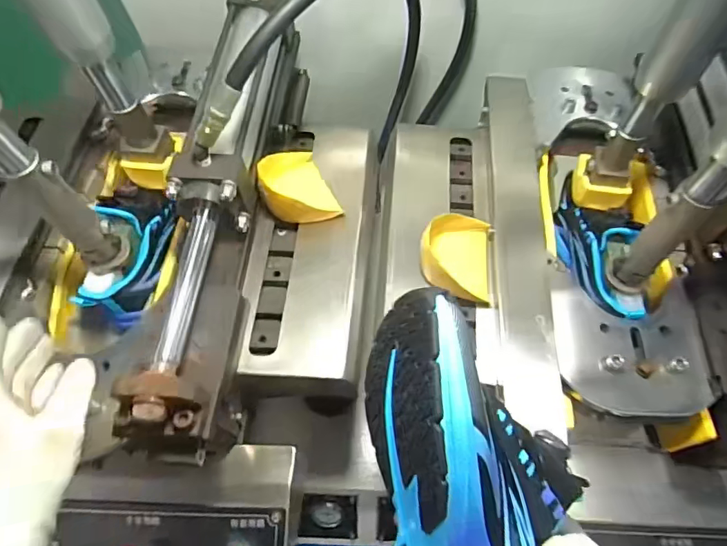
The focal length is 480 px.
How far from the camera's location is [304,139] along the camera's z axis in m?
0.675

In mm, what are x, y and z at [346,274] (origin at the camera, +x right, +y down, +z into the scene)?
(-18, 2, 560)

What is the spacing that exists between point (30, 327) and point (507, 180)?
50.3 cm

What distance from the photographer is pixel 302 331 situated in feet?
1.768

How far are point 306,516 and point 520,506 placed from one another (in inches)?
23.86

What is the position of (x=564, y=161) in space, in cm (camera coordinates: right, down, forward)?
(27.6, -15.3, 63.3)

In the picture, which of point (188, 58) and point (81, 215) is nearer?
point (81, 215)

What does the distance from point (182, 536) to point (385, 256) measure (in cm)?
41.9

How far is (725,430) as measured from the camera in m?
0.448

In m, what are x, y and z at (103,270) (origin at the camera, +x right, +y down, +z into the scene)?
(-0.282, -0.003, 0.557)

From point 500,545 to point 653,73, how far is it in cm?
44.2

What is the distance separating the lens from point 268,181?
0.569m

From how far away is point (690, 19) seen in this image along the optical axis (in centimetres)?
38.5

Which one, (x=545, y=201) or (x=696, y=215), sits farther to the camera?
(x=545, y=201)

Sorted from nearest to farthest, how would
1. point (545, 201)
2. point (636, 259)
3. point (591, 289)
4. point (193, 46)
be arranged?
1. point (636, 259)
2. point (591, 289)
3. point (545, 201)
4. point (193, 46)

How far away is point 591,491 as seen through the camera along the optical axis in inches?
22.79

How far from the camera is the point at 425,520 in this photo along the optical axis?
259 millimetres

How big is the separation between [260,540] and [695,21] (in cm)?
65.9

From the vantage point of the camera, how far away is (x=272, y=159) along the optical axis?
1.990 feet

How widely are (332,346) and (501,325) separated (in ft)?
0.610

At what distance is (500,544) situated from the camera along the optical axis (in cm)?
26.4

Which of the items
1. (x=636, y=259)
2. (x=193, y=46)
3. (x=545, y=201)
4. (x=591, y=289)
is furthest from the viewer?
(x=193, y=46)

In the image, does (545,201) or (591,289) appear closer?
(591,289)
